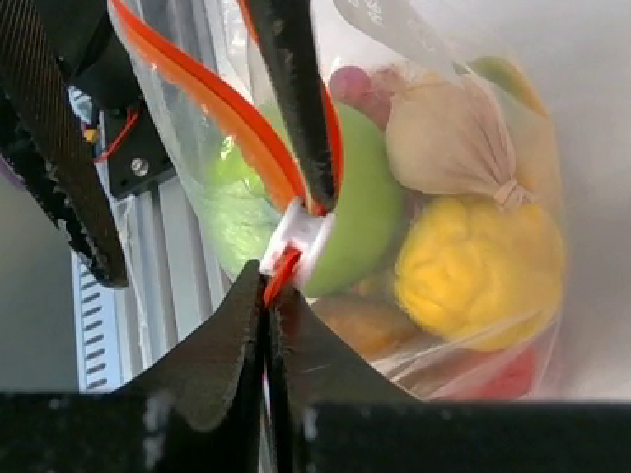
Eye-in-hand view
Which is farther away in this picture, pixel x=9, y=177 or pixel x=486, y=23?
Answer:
pixel x=9, y=177
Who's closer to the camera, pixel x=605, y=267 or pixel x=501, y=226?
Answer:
pixel x=501, y=226
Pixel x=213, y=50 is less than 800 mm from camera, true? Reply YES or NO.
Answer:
YES
